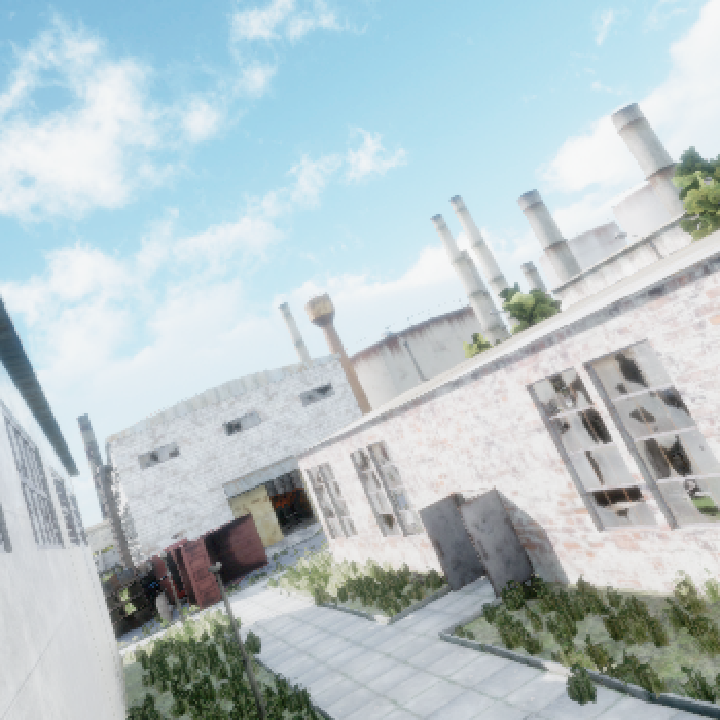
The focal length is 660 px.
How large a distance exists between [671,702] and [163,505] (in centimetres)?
4181

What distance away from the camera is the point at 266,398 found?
5151 centimetres

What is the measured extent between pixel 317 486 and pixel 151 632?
11.4 meters

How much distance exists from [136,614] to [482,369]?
3063cm

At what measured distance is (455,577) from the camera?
19.1m

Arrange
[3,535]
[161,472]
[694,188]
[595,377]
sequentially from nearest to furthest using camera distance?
[3,535], [595,377], [694,188], [161,472]

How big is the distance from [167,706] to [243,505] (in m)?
28.8

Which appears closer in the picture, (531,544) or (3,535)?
(3,535)

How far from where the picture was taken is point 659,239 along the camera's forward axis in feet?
167

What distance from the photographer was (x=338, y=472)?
27593mm

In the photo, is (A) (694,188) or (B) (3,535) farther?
(A) (694,188)

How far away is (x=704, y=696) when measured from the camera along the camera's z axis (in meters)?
9.56

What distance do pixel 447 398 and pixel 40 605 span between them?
12.2 metres

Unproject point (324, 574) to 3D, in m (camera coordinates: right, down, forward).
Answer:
(-1.70, 8.68, 29.47)

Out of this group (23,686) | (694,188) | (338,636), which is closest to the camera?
(23,686)

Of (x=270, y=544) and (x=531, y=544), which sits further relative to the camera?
(x=270, y=544)

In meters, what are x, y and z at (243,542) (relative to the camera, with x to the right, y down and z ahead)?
(-7.27, 10.60, 41.76)

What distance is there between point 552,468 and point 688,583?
318cm

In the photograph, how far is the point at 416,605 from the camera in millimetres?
19215

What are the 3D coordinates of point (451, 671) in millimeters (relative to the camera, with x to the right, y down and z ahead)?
(1646, 5799, 14086)

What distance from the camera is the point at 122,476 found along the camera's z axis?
1838 inches

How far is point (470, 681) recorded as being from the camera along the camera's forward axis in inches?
522

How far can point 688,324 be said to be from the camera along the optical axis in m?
10.8
